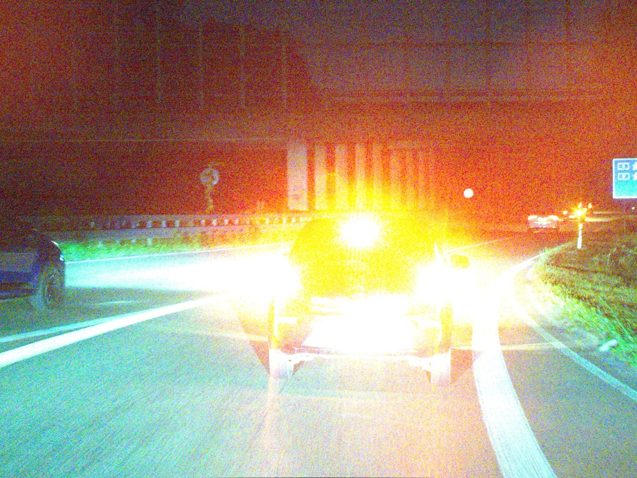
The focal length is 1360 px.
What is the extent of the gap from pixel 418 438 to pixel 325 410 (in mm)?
1326

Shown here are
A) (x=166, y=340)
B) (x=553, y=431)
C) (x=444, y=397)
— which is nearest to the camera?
(x=553, y=431)

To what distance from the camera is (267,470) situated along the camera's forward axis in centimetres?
824

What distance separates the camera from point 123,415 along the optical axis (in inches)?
405

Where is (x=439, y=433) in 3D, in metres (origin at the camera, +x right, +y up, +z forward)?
(0.88, -1.40, 9.95)

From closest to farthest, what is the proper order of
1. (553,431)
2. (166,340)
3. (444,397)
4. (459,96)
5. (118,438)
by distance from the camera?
1. (118,438)
2. (553,431)
3. (444,397)
4. (166,340)
5. (459,96)

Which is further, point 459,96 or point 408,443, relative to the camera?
point 459,96

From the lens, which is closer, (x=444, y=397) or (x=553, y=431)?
(x=553, y=431)

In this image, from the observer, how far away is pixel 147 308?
20.9 metres

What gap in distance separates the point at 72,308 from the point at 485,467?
12.5 metres

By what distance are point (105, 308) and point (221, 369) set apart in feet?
24.5

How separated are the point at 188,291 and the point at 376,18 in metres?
42.7

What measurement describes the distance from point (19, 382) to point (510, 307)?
12870mm

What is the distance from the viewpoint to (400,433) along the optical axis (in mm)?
9851

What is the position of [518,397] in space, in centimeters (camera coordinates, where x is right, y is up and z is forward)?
(176, -139, 1201)

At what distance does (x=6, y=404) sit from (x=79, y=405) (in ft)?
1.85

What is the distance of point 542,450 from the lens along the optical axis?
942 centimetres

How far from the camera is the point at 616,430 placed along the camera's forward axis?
34.1 ft

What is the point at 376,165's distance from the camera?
79.1 metres

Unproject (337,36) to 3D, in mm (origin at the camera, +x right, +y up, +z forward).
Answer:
(893, 9716, 65903)

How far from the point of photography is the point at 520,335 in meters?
18.3

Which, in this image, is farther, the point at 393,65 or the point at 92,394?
the point at 393,65

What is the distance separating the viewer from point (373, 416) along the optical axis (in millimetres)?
10685
